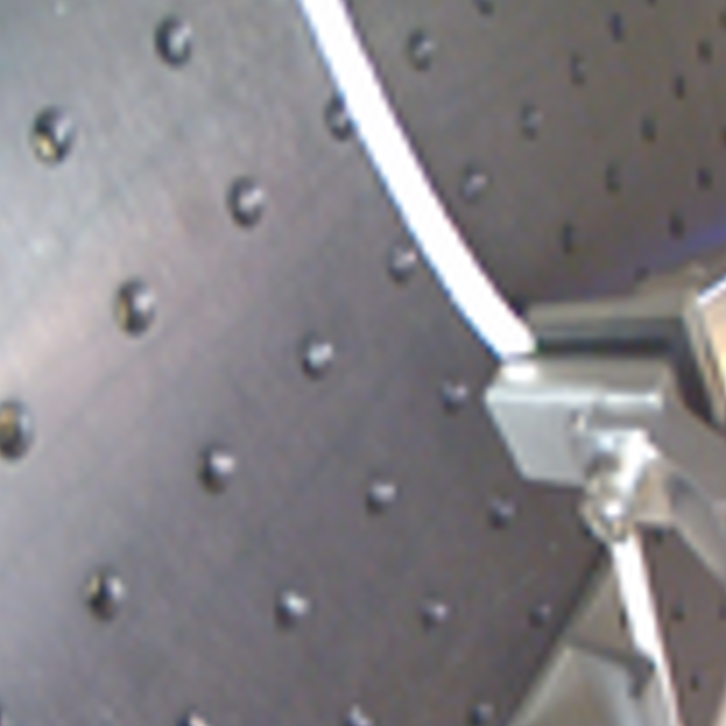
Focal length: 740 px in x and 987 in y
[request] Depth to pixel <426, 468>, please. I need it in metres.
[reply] ~0.153 m.
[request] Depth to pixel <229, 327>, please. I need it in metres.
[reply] ~0.127 m.
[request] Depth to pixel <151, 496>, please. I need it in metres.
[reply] ~0.118 m.
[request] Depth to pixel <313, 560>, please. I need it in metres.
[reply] ~0.137 m.
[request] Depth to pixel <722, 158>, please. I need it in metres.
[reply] ~0.238 m.
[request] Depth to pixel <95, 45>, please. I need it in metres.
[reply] ~0.112 m.
